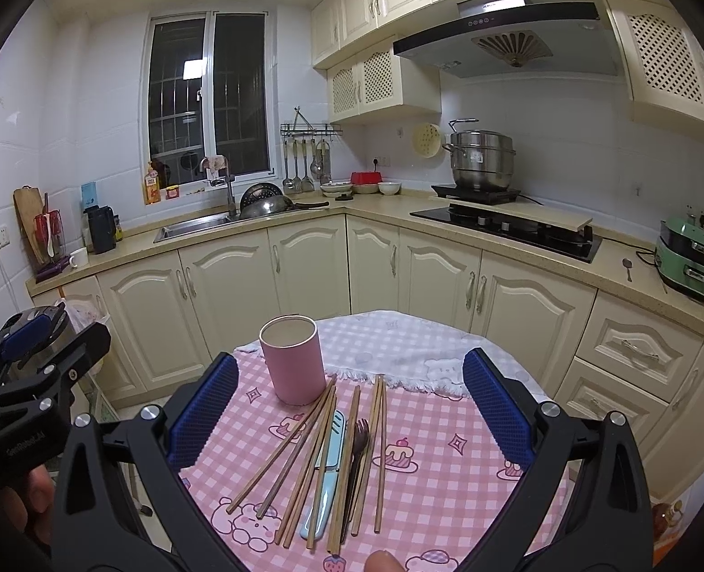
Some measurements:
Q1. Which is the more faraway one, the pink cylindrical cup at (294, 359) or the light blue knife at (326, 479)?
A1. The pink cylindrical cup

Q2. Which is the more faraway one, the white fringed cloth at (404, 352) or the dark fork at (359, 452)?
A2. The white fringed cloth

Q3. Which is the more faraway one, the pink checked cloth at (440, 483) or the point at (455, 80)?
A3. The point at (455, 80)

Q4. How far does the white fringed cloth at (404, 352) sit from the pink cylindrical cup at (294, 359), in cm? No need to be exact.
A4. 21 cm

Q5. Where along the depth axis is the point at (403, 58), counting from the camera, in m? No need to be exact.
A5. 1.08 m

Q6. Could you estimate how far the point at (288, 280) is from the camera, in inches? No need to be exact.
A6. 55 in

